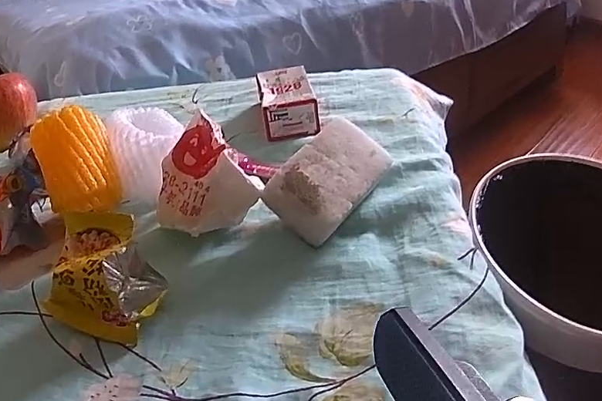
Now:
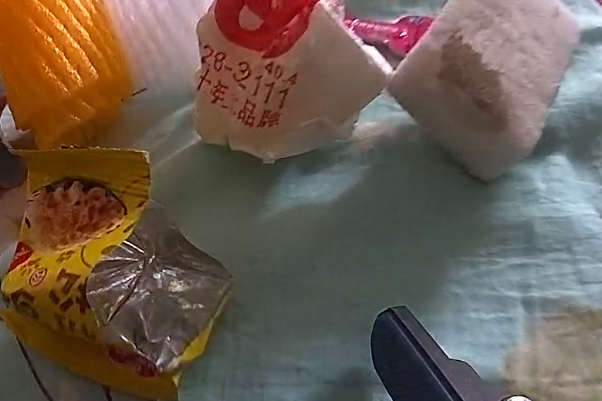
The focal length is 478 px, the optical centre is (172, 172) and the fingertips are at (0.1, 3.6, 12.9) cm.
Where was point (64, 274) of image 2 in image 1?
[88, 270]
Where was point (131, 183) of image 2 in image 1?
[123, 230]
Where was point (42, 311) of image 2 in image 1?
[74, 283]
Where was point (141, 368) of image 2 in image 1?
[119, 322]
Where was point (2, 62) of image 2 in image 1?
[49, 170]
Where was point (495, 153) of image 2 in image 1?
[314, 228]
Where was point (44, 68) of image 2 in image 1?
[76, 175]
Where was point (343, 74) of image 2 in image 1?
[234, 188]
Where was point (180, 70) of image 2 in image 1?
[150, 188]
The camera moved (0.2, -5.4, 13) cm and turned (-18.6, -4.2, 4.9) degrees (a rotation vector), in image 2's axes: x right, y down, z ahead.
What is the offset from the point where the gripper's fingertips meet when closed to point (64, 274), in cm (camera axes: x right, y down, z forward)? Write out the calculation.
In image 1: (88, 270)
Lens distortion: small
Corrected for the turn = (88, 270) rotated by (18.6, 4.2, -4.9) degrees = (127, 118)
Shift in y = 118 − 274 = -156 px
Pixels from centre = 118 − 172 = -54 px
Depth = (focal length × move down − pixels from centre × move ahead) / shift = (478 × (-5.4) − (-54) × 13) / (-156) = (-2581.2 − (-702)) / (-156) = -1879.2 / (-156) = 12.0 cm
Right of the camera = (x − centre x) × depth / focal length = (64 − 172) × 12.0 / 478 = -2.7 cm
Down from the camera = (y − centre y) × depth / focal length = (274 − 172) × 12.0 / 478 = 2.6 cm
Offset = (right, down, depth) − fingertips = (-2.7, 2.6, 12.0) − (0.1, 3.6, 12.9) = (-2.8, -1.0, -0.9) cm
Between the fingers? maybe
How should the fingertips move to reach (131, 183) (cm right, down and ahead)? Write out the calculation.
In image 1: (123, 230)
Lens distortion: small
Corrected for the turn = (123, 230) rotated by (18.6, 4.2, -4.9) degrees = (157, 76)
Shift in y = 76 − 183 = -107 px
Pixels from centre = 76 − 172 = -96 px
Depth = (focal length × move down − pixels from centre × move ahead) / shift = (478 × (-5.4) − (-96) × 13) / (-107) = (-2581.2 − (-1248)) / (-107) = -1333.2 / (-107) = 12.5 cm
Right of the camera = (x − centre x) × depth / focal length = (131 − 172) × 12.5 / 478 = -1.1 cm
Down from the camera = (y − centre y) × depth / focal length = (183 − 172) × 12.5 / 478 = 0.3 cm
Offset = (right, down, depth) − fingertips = (-1.1, 0.3, 12.5) − (0.1, 3.6, 12.9) = (-1.2, -3.3, -0.4) cm
Between the fingers? no
